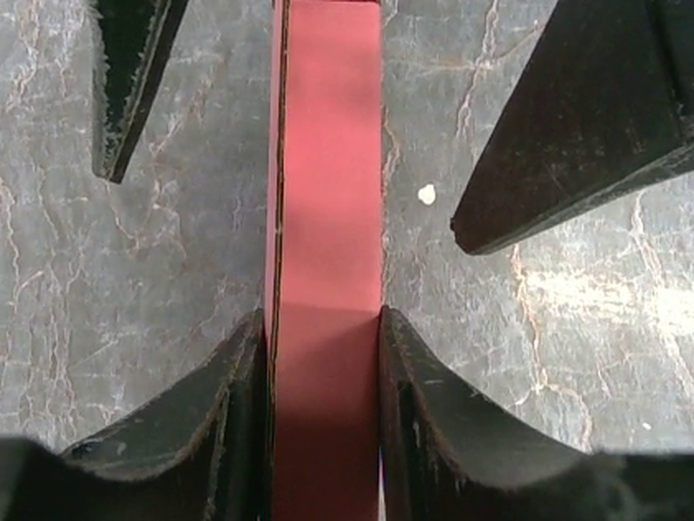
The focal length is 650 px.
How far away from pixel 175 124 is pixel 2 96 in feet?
0.24

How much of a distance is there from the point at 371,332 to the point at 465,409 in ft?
0.16

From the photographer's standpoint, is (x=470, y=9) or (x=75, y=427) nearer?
(x=75, y=427)

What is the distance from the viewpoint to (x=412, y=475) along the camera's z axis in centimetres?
8.8

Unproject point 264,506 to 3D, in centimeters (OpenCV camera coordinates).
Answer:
(-1.5, 4.5, 11.8)

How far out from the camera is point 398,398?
0.10m

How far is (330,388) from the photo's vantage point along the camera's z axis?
12.9cm

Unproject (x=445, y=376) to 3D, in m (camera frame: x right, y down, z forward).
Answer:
(0.015, 0.018, 0.100)

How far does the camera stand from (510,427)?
0.262 ft

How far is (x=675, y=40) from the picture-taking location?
0.10 m

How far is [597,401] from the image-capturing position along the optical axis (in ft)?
0.74

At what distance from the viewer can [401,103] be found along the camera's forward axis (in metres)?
0.25

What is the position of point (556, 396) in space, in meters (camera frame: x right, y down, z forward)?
(0.072, 0.047, 0.225)

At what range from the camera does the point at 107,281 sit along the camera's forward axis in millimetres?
237

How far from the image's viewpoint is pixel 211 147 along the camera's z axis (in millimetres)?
245

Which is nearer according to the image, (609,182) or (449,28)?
(609,182)

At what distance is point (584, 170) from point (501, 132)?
2.7 cm

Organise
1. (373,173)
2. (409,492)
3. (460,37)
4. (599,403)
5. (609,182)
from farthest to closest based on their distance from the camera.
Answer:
(460,37) > (599,403) > (373,173) > (609,182) > (409,492)

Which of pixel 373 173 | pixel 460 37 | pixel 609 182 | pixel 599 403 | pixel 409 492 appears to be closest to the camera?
pixel 409 492

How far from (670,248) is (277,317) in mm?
168

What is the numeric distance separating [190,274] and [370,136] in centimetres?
11.8

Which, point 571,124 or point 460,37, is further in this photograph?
point 460,37

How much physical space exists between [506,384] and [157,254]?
0.13 m
